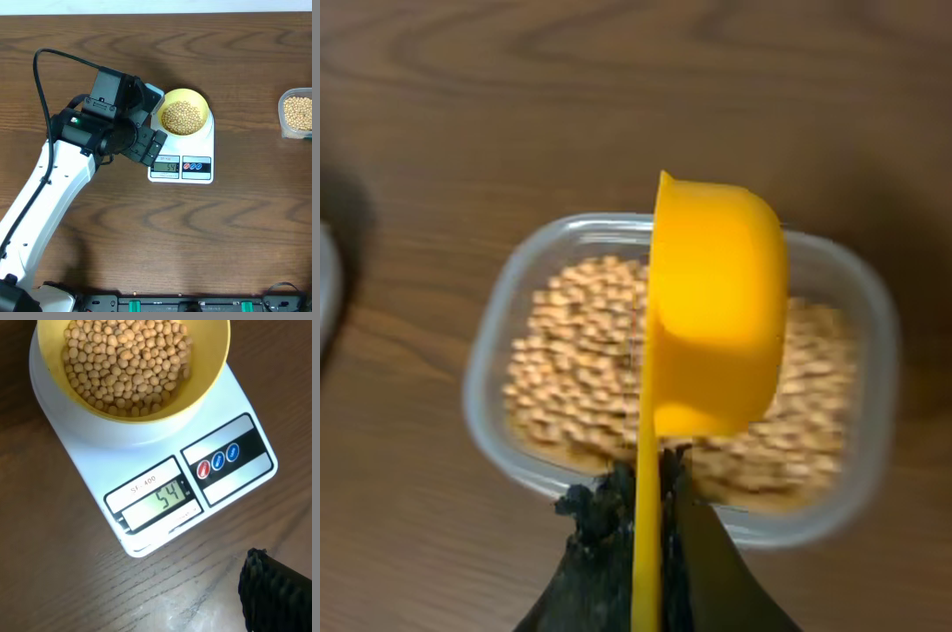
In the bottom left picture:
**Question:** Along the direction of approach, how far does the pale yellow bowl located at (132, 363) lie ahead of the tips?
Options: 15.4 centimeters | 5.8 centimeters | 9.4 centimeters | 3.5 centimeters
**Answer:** 15.4 centimeters

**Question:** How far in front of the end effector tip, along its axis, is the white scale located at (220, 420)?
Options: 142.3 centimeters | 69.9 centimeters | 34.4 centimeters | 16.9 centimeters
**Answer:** 16.9 centimeters

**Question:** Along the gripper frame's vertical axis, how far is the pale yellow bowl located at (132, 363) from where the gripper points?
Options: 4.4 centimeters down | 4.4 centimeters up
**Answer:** 4.4 centimeters up

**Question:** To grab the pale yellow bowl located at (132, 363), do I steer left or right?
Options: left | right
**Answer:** right

